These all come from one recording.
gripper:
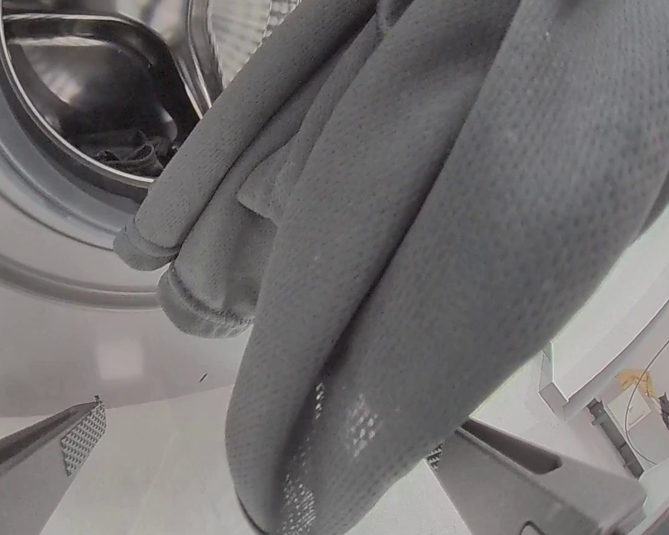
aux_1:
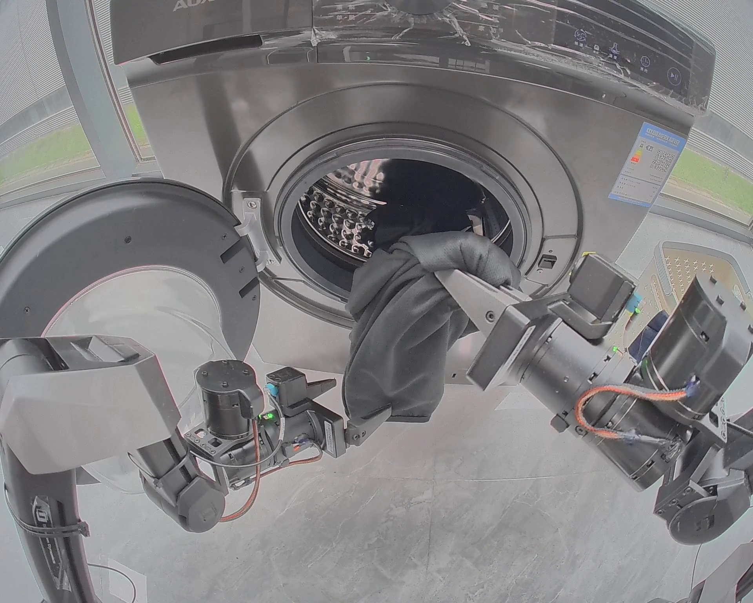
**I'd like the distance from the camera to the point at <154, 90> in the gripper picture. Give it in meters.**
0.359

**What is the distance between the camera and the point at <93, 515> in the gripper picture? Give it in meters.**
0.236

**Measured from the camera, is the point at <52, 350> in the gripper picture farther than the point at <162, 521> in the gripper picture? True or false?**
false

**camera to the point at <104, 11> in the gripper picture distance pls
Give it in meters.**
0.237

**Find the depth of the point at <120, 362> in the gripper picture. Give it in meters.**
0.277

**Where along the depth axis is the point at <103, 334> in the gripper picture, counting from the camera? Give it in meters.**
0.232

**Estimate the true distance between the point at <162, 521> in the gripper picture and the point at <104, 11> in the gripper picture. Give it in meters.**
0.634

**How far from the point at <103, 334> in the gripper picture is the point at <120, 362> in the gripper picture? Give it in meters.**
0.063

